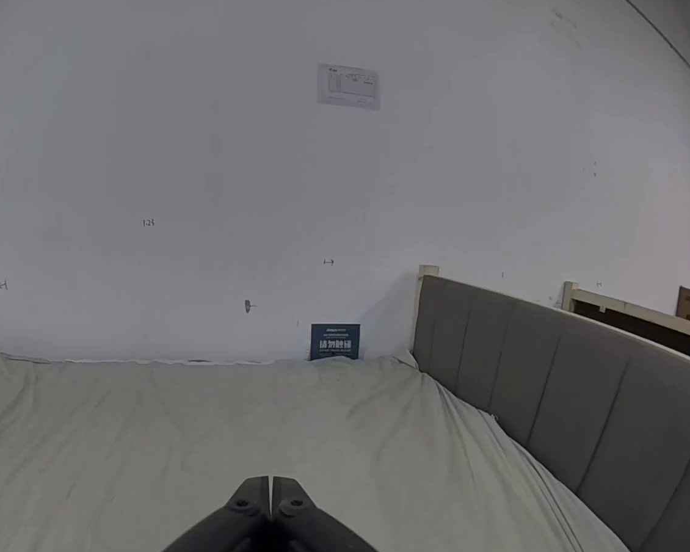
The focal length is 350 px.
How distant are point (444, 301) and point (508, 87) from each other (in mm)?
1054

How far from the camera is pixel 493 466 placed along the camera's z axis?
21.02 inches

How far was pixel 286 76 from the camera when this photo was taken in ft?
3.553

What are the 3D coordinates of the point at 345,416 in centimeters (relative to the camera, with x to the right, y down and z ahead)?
(0.9, 31.1, 73.4)

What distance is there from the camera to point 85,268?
3.143 ft

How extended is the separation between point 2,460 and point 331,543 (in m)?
0.717

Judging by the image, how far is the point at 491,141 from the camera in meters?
1.308

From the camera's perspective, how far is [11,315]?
87.7cm

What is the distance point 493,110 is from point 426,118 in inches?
13.44

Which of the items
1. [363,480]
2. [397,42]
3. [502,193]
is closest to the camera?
[363,480]

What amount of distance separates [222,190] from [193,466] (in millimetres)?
853

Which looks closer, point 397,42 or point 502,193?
point 397,42

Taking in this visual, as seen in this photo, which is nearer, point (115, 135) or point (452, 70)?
point (115, 135)

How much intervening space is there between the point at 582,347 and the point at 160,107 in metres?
1.302

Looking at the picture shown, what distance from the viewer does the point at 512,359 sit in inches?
26.83

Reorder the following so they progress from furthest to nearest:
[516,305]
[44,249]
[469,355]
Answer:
[44,249] → [469,355] → [516,305]

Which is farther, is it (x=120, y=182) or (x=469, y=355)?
(x=120, y=182)

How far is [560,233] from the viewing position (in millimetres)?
1442

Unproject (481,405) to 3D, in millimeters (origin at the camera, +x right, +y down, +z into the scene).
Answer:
(330, 286, 743)

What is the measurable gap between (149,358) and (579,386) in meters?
1.222

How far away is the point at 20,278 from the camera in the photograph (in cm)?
88.1

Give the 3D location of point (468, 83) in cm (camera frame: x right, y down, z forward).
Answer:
(52.7, -79.2, 126.1)

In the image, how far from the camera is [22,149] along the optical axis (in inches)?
32.90
